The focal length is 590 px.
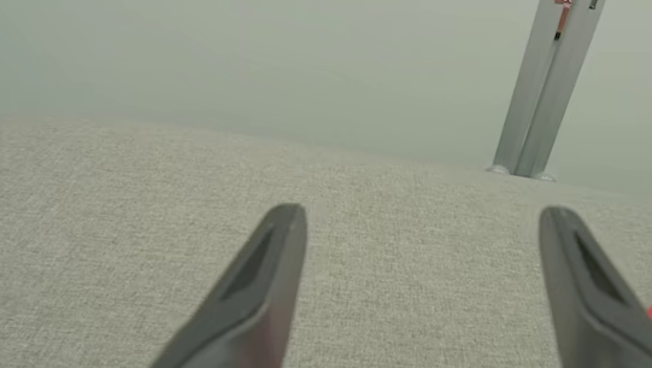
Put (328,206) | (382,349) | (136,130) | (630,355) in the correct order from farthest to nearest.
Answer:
(136,130) → (328,206) → (382,349) → (630,355)

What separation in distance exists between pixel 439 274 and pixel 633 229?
7.05 inches

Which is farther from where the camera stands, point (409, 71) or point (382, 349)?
point (409, 71)

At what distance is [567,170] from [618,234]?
410 mm

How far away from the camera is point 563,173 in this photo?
0.782 metres

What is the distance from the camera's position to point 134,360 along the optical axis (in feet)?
0.848

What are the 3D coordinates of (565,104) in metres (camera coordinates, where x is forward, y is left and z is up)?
(0.738, -0.313, 0.105)

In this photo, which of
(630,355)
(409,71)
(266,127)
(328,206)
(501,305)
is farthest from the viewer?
(266,127)

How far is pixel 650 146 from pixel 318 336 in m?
0.662

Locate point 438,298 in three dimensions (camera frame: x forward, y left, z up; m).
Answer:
(0.308, -0.060, -0.061)

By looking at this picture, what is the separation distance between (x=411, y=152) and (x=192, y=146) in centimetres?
40.6

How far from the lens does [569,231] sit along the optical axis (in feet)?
0.305

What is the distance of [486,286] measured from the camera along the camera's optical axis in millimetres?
322

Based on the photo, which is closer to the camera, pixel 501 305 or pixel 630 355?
pixel 630 355

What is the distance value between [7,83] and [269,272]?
0.814 metres

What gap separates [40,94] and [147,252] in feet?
1.846

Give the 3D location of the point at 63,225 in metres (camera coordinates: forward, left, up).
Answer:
(0.339, 0.141, -0.022)

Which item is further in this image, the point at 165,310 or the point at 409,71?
the point at 409,71

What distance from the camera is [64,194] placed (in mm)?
367

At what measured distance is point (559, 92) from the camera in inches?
28.77

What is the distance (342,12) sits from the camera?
0.710 meters

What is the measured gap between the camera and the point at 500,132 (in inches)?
30.04

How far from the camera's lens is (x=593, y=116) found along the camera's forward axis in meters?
0.742
